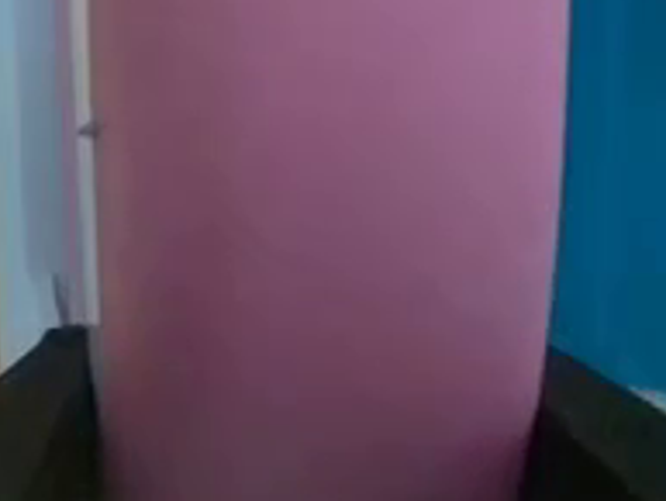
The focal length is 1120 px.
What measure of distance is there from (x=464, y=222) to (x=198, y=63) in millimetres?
21

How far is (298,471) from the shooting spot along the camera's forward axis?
81mm

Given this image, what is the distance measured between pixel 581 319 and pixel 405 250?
0.127 meters

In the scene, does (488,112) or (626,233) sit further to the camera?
(626,233)

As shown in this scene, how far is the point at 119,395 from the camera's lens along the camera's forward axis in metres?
0.082

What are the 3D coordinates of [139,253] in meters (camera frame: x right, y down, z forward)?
(-0.014, 0.000, 0.077)

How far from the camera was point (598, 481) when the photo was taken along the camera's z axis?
7.9 centimetres

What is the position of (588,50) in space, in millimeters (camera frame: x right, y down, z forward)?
(43, -34, 197)

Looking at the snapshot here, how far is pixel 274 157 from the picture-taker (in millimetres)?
73

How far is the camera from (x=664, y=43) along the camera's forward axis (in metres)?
0.273

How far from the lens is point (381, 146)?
75 mm

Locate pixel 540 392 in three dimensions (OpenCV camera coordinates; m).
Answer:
(0.016, 0.011, 0.091)

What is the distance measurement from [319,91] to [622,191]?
0.206 metres

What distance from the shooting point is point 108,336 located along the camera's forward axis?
0.270 ft

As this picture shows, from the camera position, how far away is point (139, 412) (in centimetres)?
8.1

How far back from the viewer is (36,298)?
4.77 inches

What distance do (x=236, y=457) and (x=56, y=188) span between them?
0.161ft
